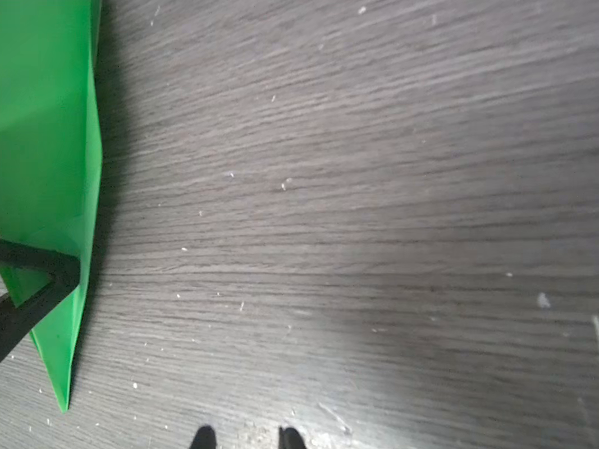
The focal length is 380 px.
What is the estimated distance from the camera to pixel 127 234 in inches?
6.88

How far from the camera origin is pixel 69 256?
181mm

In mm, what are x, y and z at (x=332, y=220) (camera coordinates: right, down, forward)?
(10, -1, 132)

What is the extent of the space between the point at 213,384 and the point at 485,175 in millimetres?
120

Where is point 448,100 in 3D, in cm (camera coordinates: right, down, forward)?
(4.3, -3.4, 11.8)

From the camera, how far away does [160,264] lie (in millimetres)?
165

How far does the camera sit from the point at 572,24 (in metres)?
0.107

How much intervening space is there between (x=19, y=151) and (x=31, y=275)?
5.8 centimetres

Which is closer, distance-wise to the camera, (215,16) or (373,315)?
(373,315)

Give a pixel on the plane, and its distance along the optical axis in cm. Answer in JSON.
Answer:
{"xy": [31, 123], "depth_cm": 16.9}

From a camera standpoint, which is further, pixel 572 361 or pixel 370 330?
pixel 370 330

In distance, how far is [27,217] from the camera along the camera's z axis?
0.172 metres

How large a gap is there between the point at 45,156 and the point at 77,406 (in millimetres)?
125

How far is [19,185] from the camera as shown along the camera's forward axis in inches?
6.67

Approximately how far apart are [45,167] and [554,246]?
0.677 feet

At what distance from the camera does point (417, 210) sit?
121mm

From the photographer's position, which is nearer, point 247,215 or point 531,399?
point 531,399

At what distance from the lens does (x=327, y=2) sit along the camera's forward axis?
0.135 m
